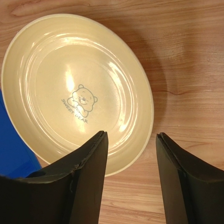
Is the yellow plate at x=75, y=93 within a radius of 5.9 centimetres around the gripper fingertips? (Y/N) N
